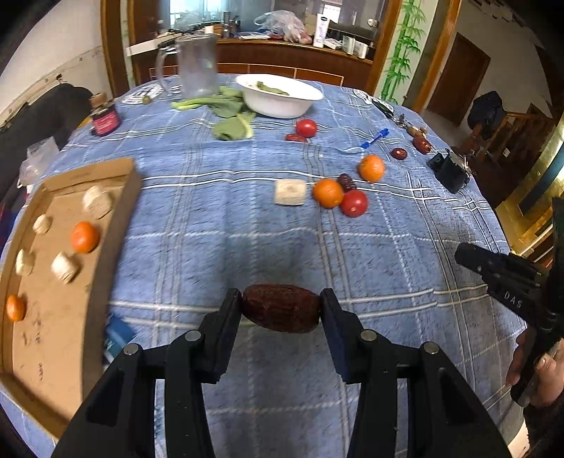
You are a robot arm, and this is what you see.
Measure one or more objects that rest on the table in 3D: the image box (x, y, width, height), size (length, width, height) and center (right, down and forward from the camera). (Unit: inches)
red cherry tomato: [339, 190, 29, 28], [1.1, 0.9, 0.9], [3.0, -1.0, 8.7] in

